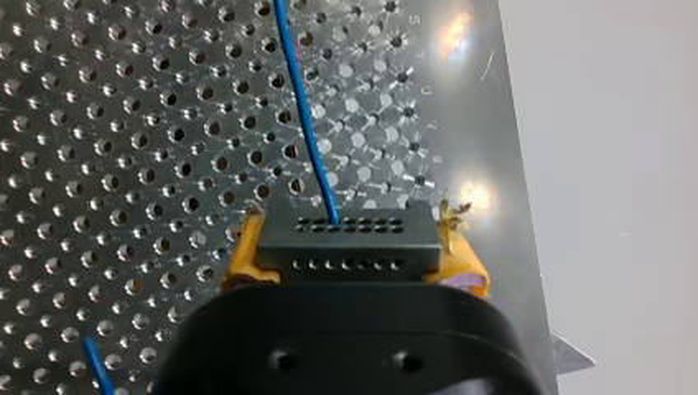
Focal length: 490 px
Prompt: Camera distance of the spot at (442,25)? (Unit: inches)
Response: I'd say 11.6 in.

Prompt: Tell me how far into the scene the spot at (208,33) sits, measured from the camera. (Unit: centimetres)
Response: About 28.2 cm.

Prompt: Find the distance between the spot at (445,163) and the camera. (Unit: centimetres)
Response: Approximately 30.0 cm.

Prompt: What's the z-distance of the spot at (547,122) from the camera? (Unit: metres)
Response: About 0.311 m.

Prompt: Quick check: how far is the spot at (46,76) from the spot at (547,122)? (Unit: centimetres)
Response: About 29.5 cm, straight-line.

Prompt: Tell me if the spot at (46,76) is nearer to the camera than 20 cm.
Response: no

